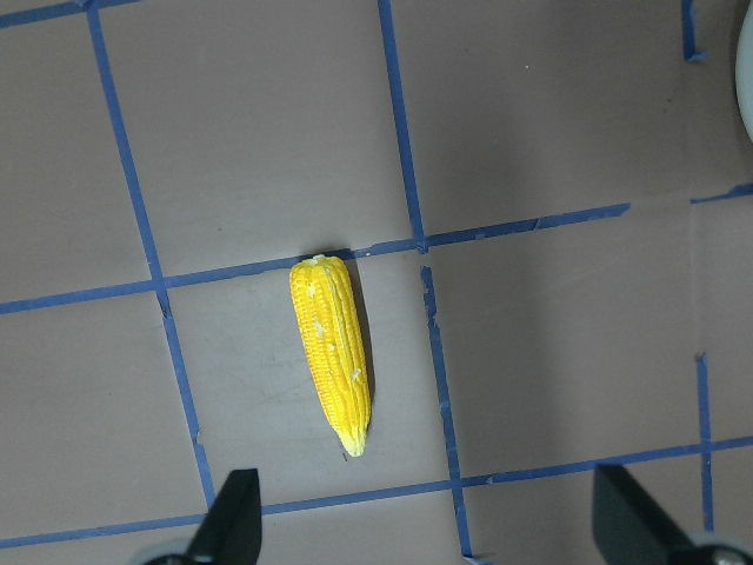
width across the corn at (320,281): 4.7 centimetres
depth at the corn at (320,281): 44.8 centimetres
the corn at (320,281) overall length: 18.7 centimetres
